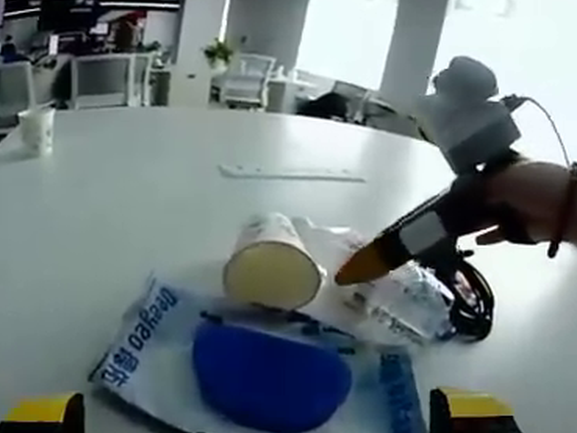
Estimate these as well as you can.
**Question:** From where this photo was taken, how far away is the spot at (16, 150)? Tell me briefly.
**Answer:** I'd say 18.5 inches.

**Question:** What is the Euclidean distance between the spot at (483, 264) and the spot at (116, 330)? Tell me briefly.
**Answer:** Somewhere around 19.8 inches.

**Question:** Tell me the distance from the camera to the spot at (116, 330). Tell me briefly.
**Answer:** Roughly 8.1 inches from the viewpoint.

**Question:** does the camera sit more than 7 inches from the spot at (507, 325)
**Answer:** yes

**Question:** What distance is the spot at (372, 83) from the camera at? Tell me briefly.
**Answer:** 129.5 inches, roughly.

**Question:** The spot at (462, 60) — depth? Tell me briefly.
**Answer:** 7.6 inches, roughly.

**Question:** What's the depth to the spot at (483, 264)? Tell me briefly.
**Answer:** Around 18.0 inches.

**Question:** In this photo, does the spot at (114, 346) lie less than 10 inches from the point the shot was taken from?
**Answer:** yes

